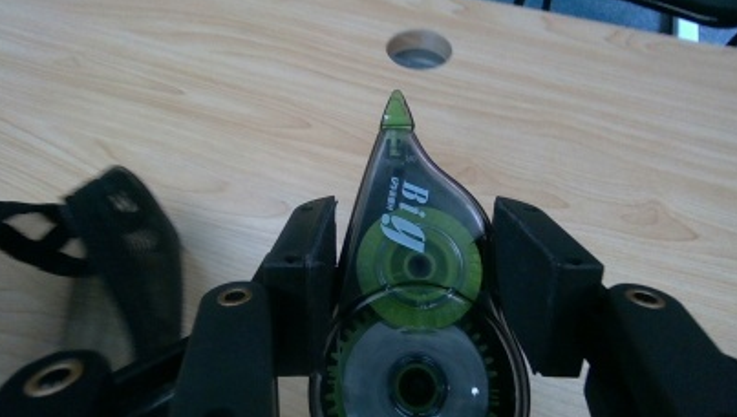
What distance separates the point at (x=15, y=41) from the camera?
317 millimetres
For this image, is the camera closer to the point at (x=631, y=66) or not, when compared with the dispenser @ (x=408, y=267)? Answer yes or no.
no
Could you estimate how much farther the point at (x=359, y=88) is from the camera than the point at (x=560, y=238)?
200 millimetres
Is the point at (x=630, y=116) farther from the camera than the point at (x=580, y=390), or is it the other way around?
the point at (x=630, y=116)
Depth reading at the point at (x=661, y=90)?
271 millimetres
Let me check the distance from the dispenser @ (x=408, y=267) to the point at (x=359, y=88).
219 millimetres
